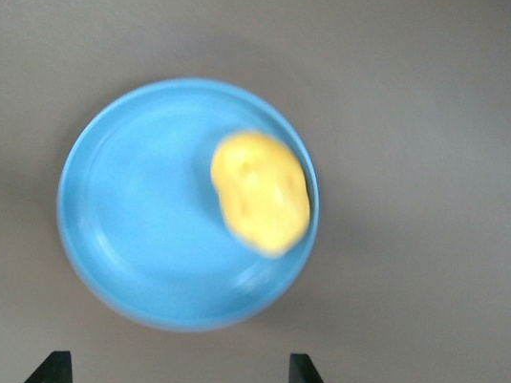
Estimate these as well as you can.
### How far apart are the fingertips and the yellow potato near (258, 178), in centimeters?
13.6 centimeters

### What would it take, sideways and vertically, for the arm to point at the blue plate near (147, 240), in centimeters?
left by 3.8 centimeters, then up by 3.2 centimeters

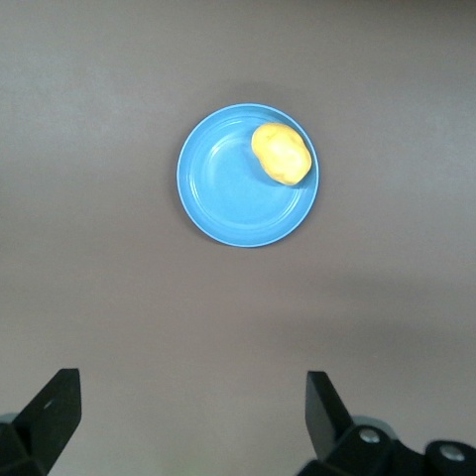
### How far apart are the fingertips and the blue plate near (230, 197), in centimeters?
41.4 centimeters

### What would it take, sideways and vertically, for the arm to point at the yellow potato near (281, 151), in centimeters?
right by 9.1 centimeters, then up by 13.6 centimeters

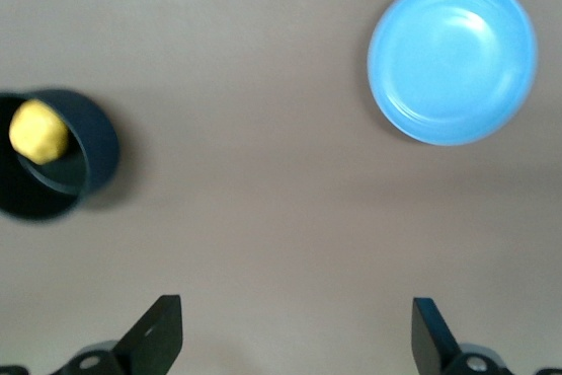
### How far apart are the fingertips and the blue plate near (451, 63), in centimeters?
41.6 centimeters

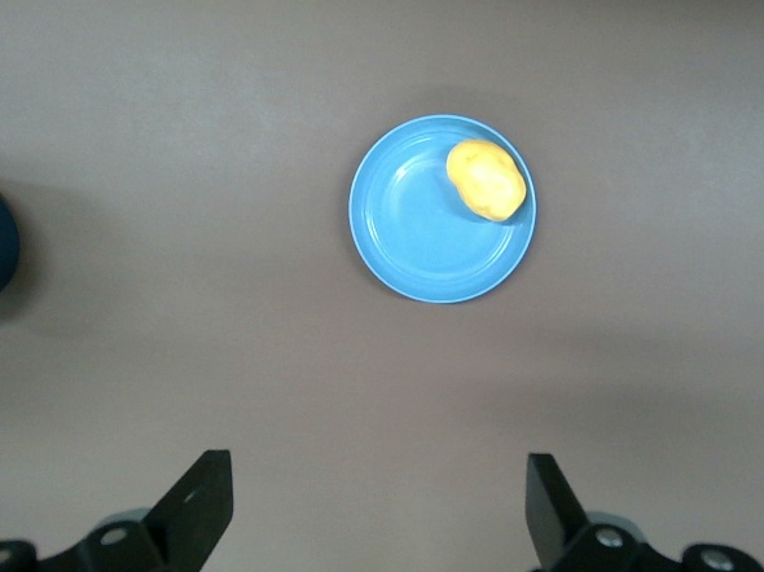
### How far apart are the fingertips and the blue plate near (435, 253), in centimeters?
40.2 centimeters

